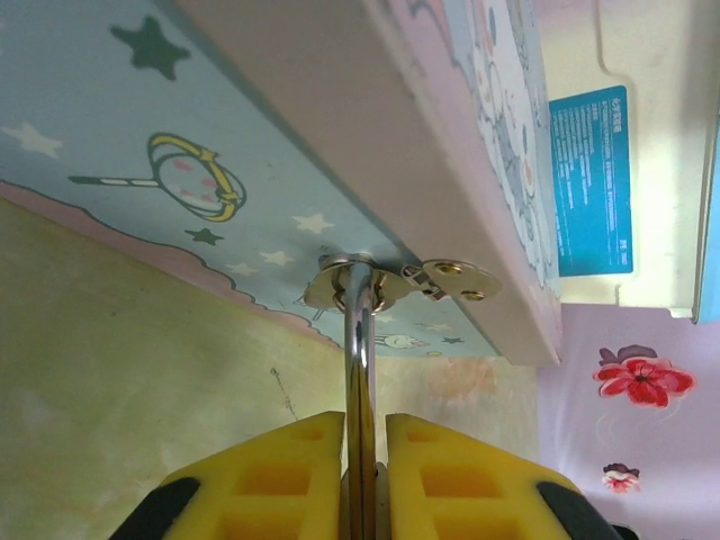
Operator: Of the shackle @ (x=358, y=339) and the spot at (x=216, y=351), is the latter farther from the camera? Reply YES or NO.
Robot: YES
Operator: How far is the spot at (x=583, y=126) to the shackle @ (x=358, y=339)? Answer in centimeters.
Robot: about 33 cm
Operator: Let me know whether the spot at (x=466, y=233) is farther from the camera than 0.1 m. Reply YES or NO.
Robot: NO
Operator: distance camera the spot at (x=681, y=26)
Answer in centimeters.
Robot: about 26 cm
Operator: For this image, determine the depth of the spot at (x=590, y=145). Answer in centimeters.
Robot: about 34 cm
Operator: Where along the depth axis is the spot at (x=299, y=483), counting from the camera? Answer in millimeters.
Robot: about 69 mm
